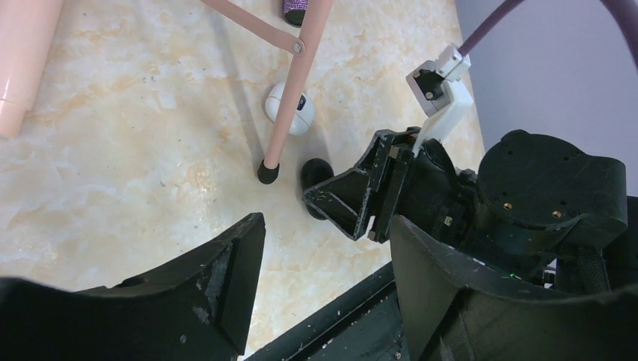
- 4 cm: is the surface at <416, 247> farther than that from the camera? Return a boolean.
- true
- Can you tell how far the surface at <158, 17> is from the camera? Measure in cm. Reply in plain English.
- 27.6 cm.
- The surface at <161, 220> and the surface at <326, 282>: which is further from the camera? Reply in plain English.
- The surface at <326, 282> is more distant.
- Estimate how far from the lens the surface at <508, 265> is. Measure in cm. Reply in plain English.
- 23.0 cm from the camera.
- Measure the surface at <416, 247> to the surface at <63, 189>, straight line. Measure in cm. Reply in plain English.
- Around 24.8 cm, point to point.
